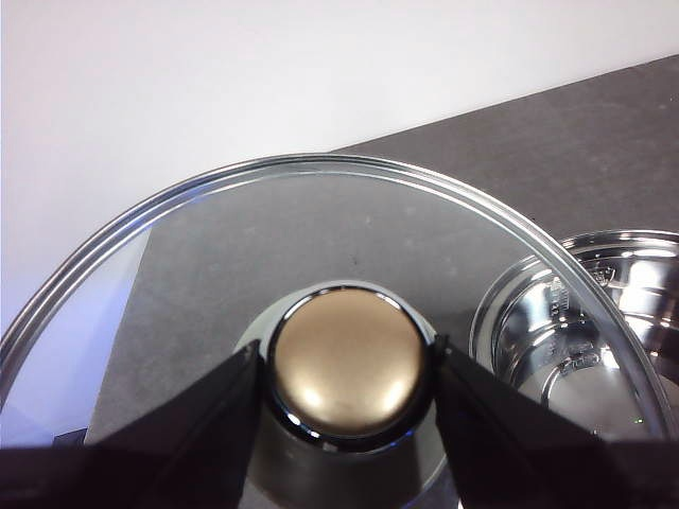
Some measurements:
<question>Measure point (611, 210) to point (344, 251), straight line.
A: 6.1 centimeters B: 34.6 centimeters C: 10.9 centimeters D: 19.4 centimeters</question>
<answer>B</answer>
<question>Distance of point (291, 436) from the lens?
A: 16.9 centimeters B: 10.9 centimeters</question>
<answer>B</answer>
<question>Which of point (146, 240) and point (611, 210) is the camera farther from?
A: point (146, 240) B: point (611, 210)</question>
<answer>A</answer>
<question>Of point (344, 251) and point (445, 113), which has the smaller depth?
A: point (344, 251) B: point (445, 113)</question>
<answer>A</answer>
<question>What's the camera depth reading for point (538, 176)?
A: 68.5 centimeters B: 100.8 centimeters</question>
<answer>A</answer>
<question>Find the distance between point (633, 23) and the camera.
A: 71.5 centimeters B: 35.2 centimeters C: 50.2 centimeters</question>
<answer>A</answer>
